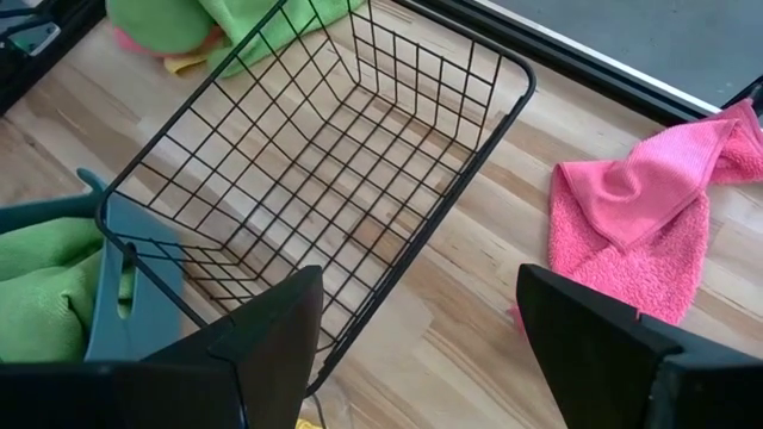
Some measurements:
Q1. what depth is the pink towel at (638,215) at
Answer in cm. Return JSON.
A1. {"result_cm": 33.3}

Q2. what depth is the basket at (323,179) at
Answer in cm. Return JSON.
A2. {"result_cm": 41.1}

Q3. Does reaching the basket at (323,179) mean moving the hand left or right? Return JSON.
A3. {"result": "left"}

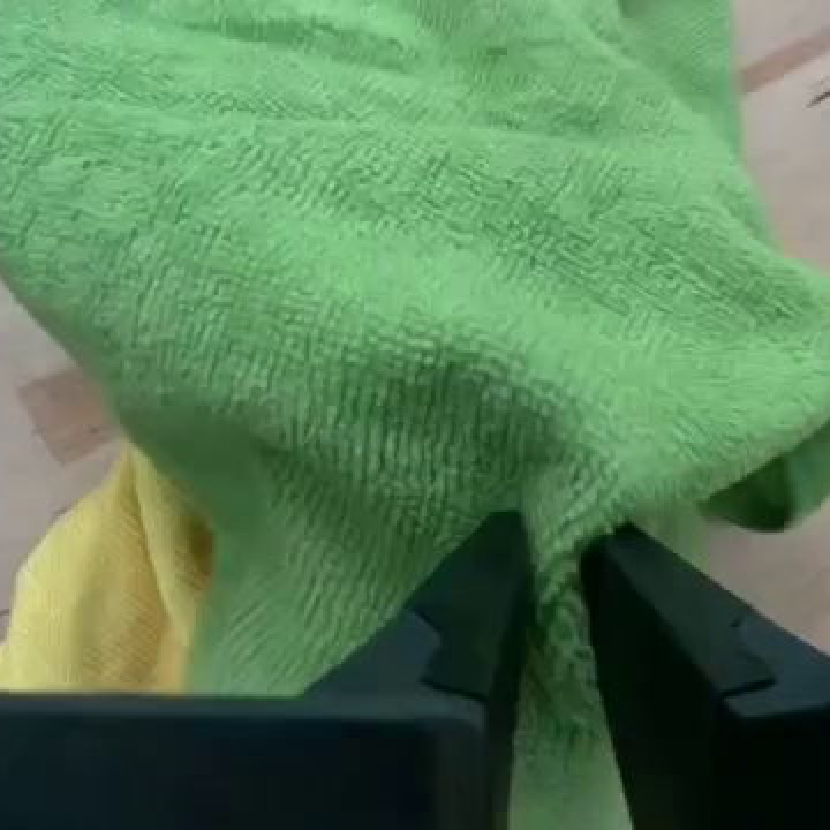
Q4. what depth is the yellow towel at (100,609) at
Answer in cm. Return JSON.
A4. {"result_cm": 18.2}

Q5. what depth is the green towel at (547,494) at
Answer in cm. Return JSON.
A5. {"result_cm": 10.4}

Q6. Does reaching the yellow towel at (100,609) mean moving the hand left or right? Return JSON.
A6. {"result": "left"}

